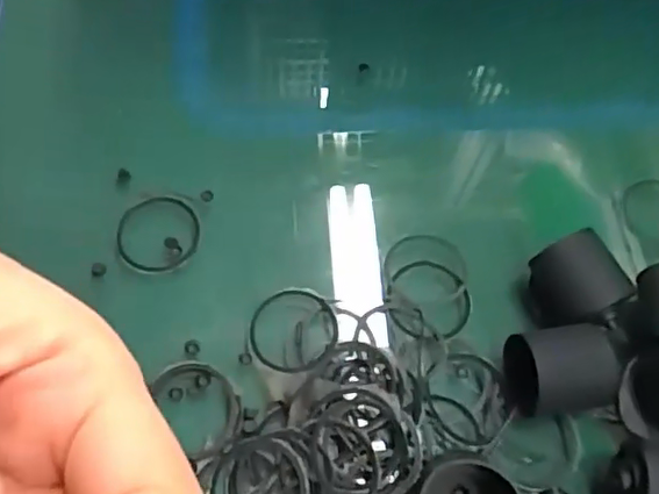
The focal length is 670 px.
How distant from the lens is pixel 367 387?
243 millimetres

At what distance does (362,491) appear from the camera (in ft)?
0.763

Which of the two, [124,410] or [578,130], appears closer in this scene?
[124,410]

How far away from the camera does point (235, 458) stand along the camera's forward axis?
0.795 feet

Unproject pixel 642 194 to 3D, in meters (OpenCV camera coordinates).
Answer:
(0.139, -0.023, 0.303)

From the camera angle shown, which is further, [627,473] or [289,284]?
[289,284]

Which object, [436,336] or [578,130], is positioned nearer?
[436,336]

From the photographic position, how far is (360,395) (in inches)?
9.59

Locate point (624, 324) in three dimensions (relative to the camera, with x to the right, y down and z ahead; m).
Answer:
(0.117, 0.031, 0.272)

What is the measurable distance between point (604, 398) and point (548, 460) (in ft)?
0.104

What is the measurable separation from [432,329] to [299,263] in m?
0.059

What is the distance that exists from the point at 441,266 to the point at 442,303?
1.8 cm

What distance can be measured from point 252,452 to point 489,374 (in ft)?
0.310

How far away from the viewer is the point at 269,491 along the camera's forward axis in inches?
9.31

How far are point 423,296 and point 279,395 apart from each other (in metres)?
0.069

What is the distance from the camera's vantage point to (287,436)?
241 mm

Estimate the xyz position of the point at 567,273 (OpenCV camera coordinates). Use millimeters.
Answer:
(92, 10, 264)

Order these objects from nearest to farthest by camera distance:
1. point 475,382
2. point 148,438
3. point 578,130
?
1. point 148,438
2. point 475,382
3. point 578,130

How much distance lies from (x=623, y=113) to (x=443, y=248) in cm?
26.3

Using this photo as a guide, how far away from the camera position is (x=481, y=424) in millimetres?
253

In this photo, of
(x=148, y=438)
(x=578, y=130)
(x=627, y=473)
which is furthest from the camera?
(x=578, y=130)

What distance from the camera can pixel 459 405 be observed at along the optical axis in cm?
25.5

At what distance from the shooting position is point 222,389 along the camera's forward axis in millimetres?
256
